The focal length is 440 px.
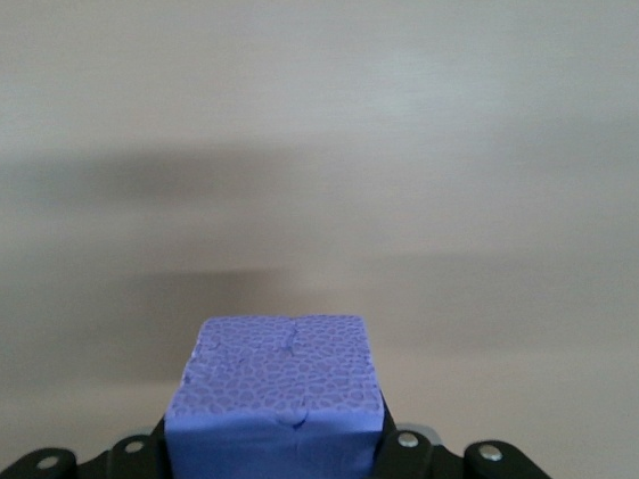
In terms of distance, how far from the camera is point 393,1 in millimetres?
235

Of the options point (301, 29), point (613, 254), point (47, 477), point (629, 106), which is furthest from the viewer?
point (613, 254)

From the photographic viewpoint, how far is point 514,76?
0.25 m

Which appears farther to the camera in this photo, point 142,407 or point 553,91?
point 142,407

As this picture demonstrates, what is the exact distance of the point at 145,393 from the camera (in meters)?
0.28

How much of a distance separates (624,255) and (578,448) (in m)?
0.14

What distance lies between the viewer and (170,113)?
24.1cm

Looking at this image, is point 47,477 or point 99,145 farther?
point 99,145

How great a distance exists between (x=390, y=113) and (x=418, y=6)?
0.190 ft

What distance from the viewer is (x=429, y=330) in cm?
28.3

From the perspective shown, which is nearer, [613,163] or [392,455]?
[392,455]

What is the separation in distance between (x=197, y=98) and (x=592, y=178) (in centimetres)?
23.7

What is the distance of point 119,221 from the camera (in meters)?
0.25

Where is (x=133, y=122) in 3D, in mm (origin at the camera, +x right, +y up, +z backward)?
(-103, 65, -241)

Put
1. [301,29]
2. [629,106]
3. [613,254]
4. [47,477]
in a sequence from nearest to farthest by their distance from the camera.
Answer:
1. [47,477]
2. [301,29]
3. [629,106]
4. [613,254]

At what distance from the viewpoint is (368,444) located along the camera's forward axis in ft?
0.37

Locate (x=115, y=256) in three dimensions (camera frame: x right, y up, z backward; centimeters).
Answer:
(-12.1, -1.0, -25.8)

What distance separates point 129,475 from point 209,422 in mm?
20

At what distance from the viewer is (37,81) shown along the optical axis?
232 millimetres

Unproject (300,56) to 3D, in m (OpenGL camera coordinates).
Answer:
(-0.011, 0.100, -0.239)

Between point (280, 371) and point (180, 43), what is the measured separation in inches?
7.45

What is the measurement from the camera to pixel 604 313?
0.29m

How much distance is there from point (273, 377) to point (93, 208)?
0.596ft
